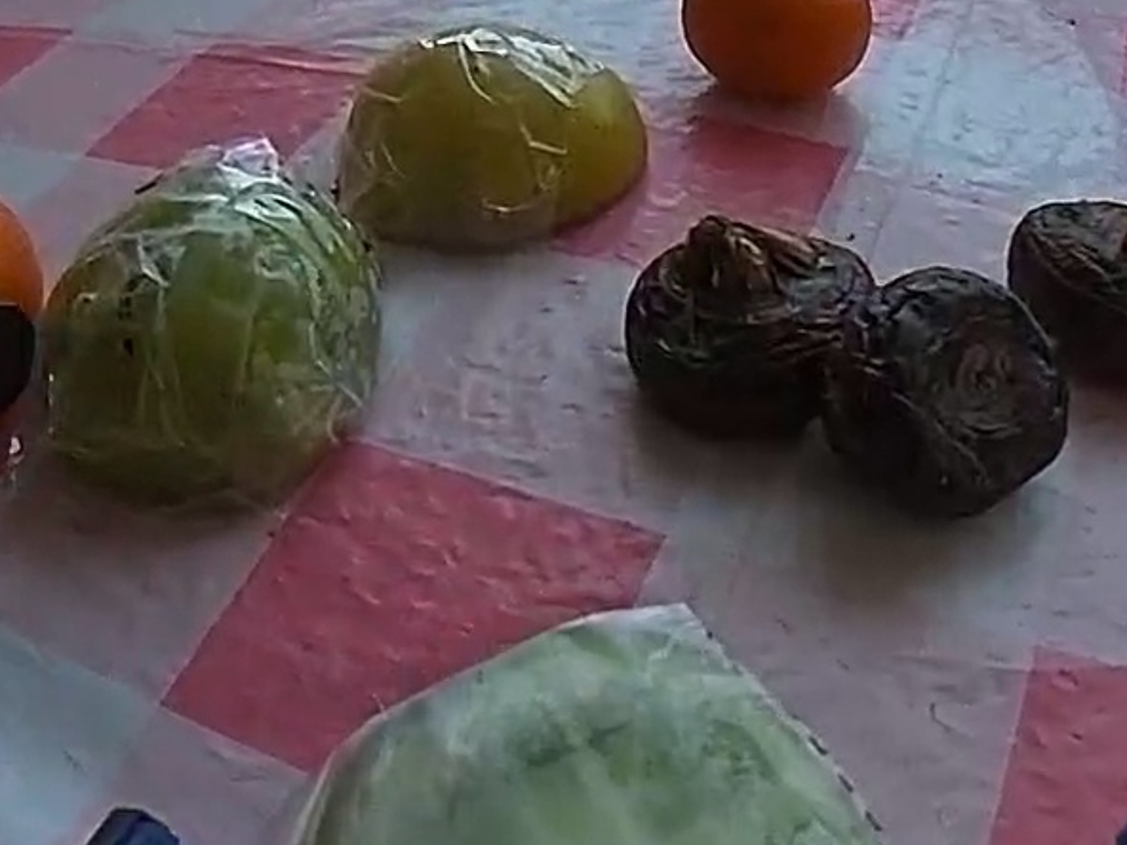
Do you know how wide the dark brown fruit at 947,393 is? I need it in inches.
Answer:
about 1.4 inches
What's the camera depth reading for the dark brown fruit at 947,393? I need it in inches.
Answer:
about 6.4 inches
